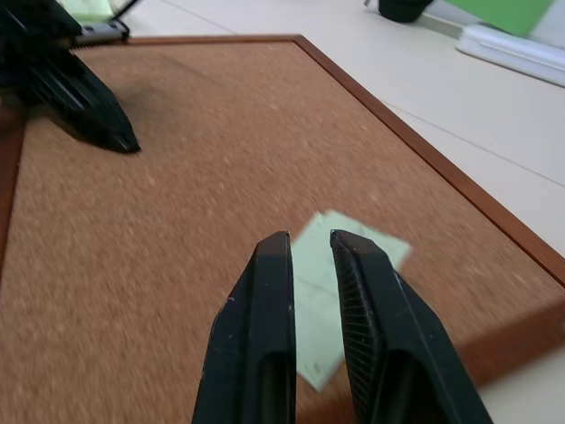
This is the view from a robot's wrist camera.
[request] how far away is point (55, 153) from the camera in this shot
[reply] Approx. 8.3 inches.
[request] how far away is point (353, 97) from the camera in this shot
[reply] Approx. 12.8 inches.
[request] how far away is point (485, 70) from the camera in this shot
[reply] Approx. 18.5 inches.
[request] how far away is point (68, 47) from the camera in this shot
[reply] Approx. 8.7 inches.
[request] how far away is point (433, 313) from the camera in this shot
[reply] Approx. 2.6 inches.
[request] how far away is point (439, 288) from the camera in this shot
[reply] Approx. 7.1 inches.
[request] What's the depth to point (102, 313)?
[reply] Approx. 5.7 inches.
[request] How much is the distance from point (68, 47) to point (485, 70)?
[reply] Approx. 19.0 inches.
